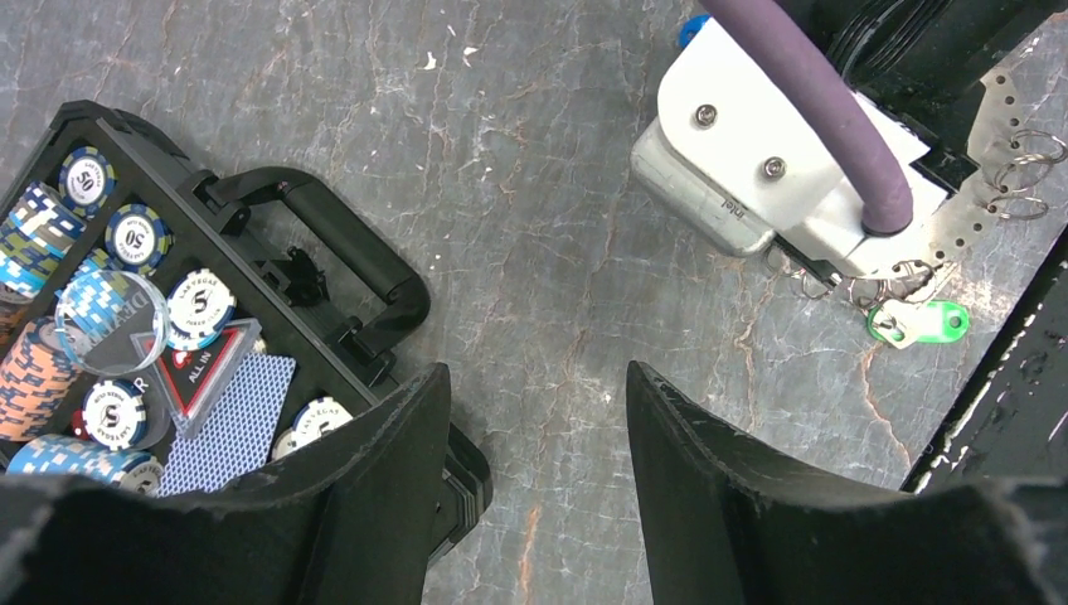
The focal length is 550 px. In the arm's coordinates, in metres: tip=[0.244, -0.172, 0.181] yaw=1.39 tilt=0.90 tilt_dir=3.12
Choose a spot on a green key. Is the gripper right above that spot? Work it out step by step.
Green key: at (926, 324)
Going straight down, the gripper lands at: (598, 335)
Offset right in the picture ≈ 0.174 m
Offset up in the picture ≈ 0.005 m
Picture right, in the arm's axes = (cos(yaw), sin(yaw)) = (cos(1.39), sin(1.39)) = (0.180, 0.984)
Picture up, in the arm's axes = (-sin(yaw), cos(yaw)) = (-0.984, 0.180)
Move = offset right * picture right + offset up * picture up = 0.174 * (0.180, 0.984) + 0.005 * (-0.984, 0.180) = (0.026, 0.172) m
Target = tip + move = (0.244, -0.172) + (0.026, 0.172) = (0.270, 0.000) m
Distance to move = sqrt(0.026^2 + 0.172^2) = 0.174 m
Lined up (within 0.02 m)? 0.174 >= 0.02, so no
